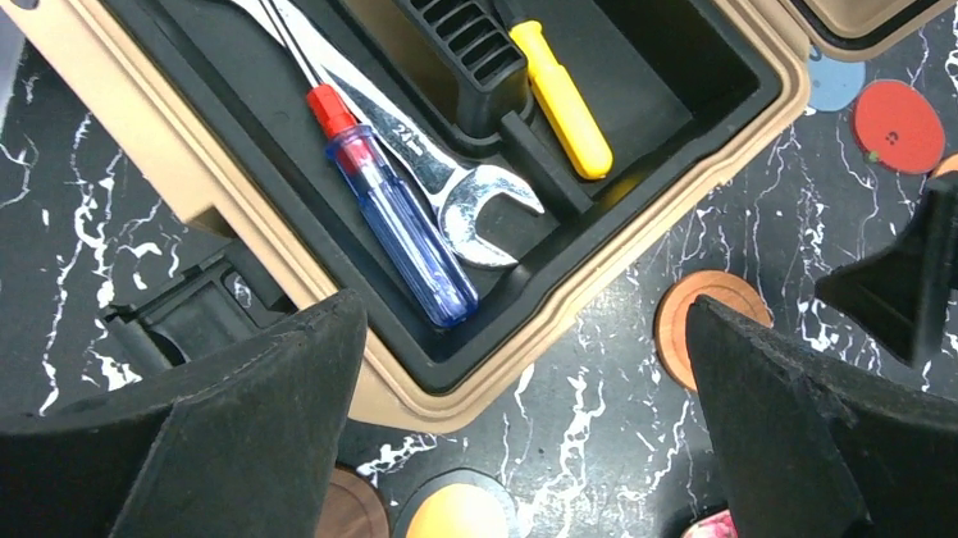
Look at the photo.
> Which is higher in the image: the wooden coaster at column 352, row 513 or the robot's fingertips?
In the image, the robot's fingertips appear higher than the wooden coaster at column 352, row 513.
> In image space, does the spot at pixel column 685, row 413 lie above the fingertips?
No.
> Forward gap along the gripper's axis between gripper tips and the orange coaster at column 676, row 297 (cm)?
13.8 cm in the pointing direction.
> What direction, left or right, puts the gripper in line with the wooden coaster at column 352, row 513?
Easy: left.
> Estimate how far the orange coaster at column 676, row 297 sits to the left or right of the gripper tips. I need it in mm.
Just about 105 mm right.
